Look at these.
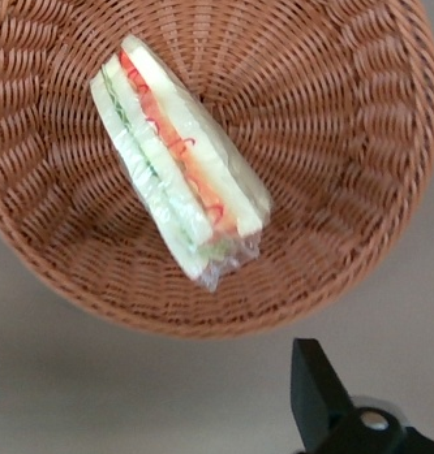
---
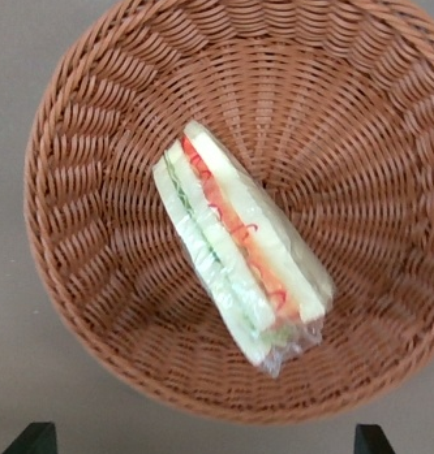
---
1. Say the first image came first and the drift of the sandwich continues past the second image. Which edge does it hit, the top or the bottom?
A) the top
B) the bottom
B
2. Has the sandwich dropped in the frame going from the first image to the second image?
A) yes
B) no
A
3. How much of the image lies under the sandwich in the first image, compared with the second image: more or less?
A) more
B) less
A
